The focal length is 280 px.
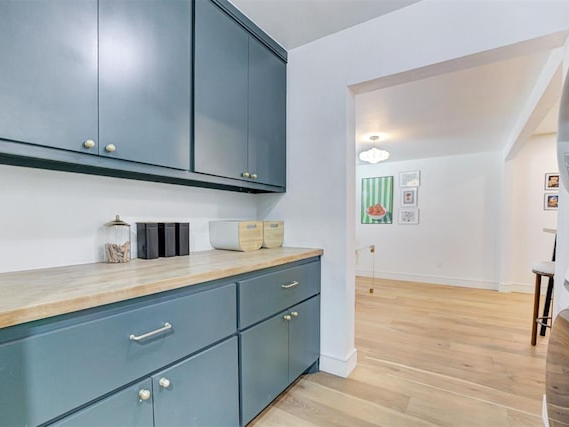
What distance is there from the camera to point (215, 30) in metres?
1.56

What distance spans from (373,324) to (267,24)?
9.36 feet

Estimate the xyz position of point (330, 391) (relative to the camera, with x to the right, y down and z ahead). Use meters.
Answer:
(0.29, 1.13, 1.76)

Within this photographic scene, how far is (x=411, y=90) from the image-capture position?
2.45 meters

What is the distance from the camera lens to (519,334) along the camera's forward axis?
2.69 m

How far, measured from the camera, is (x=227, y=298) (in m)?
1.22

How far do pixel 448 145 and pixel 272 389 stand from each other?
419 centimetres

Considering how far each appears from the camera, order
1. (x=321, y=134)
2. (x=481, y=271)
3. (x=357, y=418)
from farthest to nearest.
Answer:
1. (x=481, y=271)
2. (x=321, y=134)
3. (x=357, y=418)

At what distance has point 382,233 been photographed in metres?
5.37

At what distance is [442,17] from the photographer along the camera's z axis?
5.16 ft

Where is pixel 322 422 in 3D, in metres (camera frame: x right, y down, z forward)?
(0.20, 1.12, 1.49)

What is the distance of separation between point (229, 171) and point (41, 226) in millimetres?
925

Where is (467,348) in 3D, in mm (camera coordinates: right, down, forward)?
(1567, 1158, 2394)

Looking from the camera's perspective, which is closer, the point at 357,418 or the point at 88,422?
the point at 88,422

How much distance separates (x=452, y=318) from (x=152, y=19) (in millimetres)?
3737

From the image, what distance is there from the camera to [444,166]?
4.83 m

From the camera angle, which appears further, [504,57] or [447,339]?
[447,339]

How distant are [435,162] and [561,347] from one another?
448cm

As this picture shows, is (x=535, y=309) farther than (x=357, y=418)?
Yes

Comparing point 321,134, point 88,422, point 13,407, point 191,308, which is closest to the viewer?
point 13,407

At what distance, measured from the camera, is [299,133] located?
2101mm

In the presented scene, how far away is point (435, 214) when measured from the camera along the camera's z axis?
4890 millimetres

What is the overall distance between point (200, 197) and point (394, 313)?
2.64m
